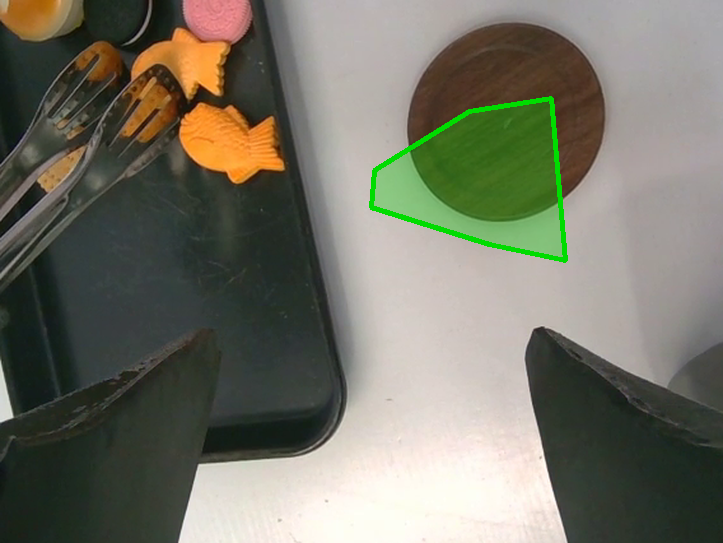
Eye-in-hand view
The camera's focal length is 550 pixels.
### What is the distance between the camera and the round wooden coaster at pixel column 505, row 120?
247 millimetres

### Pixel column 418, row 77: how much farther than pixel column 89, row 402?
172 millimetres

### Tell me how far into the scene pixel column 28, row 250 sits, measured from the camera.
256 millimetres

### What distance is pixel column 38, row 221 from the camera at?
252 millimetres

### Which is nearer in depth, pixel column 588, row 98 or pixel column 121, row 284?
pixel column 588, row 98

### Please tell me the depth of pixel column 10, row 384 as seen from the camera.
362 millimetres

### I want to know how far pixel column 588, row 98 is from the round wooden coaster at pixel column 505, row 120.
36 millimetres

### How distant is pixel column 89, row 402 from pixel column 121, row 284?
275 millimetres

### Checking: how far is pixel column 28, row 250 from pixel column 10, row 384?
155 millimetres

